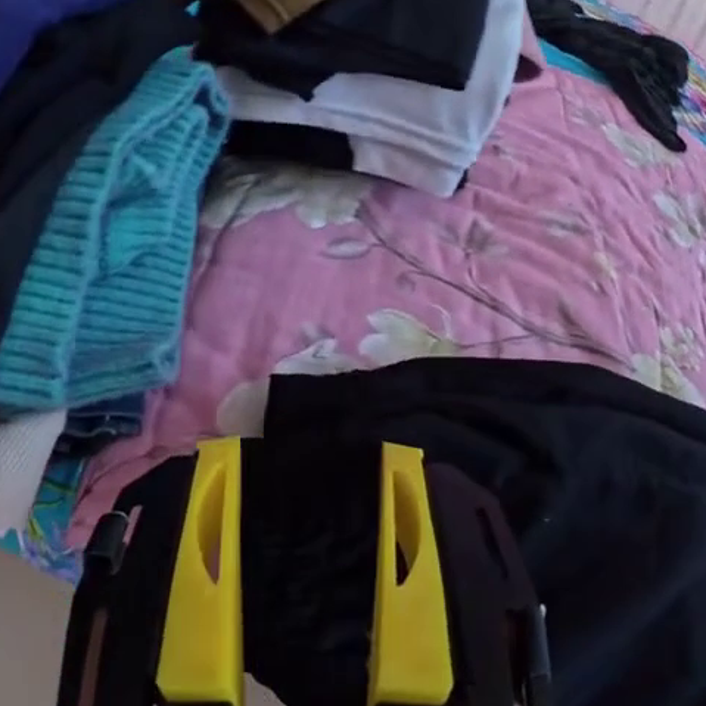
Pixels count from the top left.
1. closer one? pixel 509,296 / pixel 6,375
pixel 6,375
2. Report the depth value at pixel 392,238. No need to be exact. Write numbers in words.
thirty-six centimetres
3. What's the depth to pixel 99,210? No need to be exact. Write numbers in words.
eighteen centimetres
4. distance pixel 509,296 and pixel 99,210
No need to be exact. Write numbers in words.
thirty centimetres
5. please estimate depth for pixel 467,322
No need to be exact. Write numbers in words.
thirty-two centimetres
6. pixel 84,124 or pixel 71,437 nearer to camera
pixel 84,124
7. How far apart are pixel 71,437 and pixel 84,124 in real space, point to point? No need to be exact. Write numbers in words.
twenty centimetres
